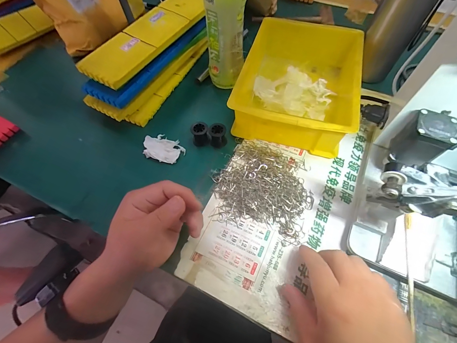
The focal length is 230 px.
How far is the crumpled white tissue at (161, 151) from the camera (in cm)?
37.5
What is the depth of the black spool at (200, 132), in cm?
37.7
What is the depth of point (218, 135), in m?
0.36
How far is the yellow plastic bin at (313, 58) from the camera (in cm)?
39.7
